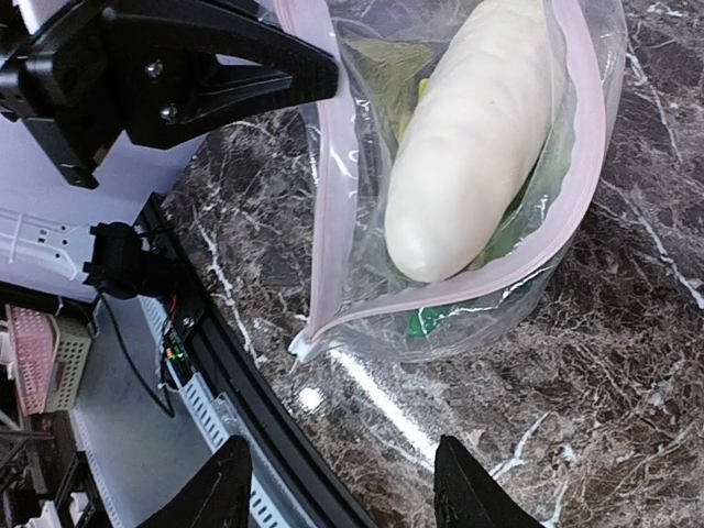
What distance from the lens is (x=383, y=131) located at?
13.8 centimetres

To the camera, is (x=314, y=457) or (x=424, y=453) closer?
(x=424, y=453)

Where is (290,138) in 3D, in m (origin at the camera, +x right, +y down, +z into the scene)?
(-0.066, -0.164, 0.469)

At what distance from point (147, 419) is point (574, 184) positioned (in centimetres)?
59.2

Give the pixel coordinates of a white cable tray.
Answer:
(237,424)

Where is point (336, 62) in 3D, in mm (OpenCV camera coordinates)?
(-2, -67, 113)

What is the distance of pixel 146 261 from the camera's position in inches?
17.84

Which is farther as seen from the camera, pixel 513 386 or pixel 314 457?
pixel 314 457

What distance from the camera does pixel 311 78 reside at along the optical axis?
11.4 cm

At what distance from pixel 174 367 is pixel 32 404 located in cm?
42.1

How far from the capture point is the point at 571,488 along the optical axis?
218 mm

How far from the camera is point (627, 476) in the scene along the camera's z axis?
0.198 m

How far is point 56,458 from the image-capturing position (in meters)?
2.333

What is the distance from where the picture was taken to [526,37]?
0.129 metres

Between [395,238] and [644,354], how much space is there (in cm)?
24.6

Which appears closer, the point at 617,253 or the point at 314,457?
the point at 617,253

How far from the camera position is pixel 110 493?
0.510m

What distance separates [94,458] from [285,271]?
1.905ft
